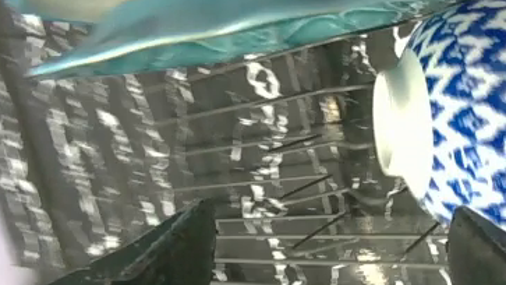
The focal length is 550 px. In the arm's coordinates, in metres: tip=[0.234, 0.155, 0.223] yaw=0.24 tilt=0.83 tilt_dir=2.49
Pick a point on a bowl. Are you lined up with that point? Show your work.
Bowl: pixel (495, 115)
Going straight down, the gripper lands at: (452, 147)
Offset right in the picture ~ 0.015 m
Offset up in the picture ~ 0.014 m
Picture right, in the arm's axes = (cos(yaw), sin(yaw)) = (cos(0.24), sin(0.24)) = (0.971, 0.238)
Picture up, in the arm's axes = (-sin(yaw), cos(yaw)) = (-0.238, 0.971)
Move = offset right * picture right + offset up * picture up = 0.015 * (0.971, 0.238) + 0.014 * (-0.238, 0.971) = (0.011, 0.017) m
New position = tip + move = (0.234, 0.155) + (0.011, 0.017) = (0.245, 0.172) m
Length of the move = sqrt(0.011**2 + 0.017**2) = 0.02025 m
Lined up (within 0.02 m)? 0.02025 >= 0.02, so no
